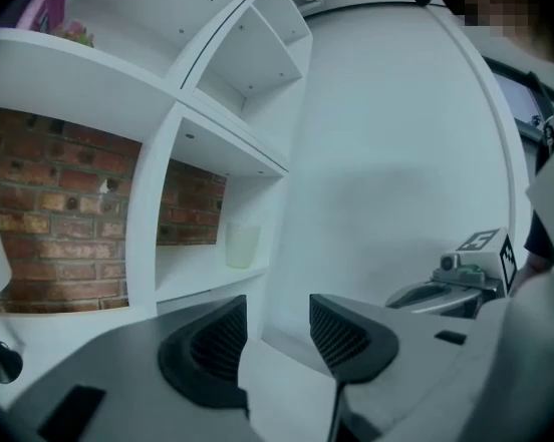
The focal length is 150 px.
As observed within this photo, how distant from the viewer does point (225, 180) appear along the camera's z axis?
1.923 feet

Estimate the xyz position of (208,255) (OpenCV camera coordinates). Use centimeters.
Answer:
(-17.6, 8.7, 36.2)

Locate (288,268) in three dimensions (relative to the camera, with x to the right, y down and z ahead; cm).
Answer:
(4.4, 17.8, 55.5)

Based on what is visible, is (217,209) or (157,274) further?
(217,209)

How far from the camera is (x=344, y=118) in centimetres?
48.3

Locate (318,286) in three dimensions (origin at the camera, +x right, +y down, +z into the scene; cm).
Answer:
(14.5, 22.6, 49.0)

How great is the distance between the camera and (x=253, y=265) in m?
0.36

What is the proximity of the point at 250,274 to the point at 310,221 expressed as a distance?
298 mm

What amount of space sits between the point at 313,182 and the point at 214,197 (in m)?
0.38

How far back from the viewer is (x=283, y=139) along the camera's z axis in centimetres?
38.3

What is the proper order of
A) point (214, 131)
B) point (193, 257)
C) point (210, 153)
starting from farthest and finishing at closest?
point (193, 257) > point (210, 153) > point (214, 131)

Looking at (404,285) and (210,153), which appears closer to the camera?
(210,153)

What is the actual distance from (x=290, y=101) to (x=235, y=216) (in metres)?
0.39

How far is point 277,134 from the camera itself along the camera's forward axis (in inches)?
15.52

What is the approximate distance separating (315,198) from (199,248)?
1.352ft

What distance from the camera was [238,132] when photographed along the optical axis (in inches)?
8.75

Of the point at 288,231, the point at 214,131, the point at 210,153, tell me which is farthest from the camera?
the point at 288,231

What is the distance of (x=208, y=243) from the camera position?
1.845ft

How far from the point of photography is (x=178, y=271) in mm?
233

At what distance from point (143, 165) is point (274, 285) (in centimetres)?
56.4

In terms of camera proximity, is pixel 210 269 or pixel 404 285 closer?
pixel 210 269

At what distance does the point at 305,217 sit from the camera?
0.54 m

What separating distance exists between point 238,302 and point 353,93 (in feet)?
2.47
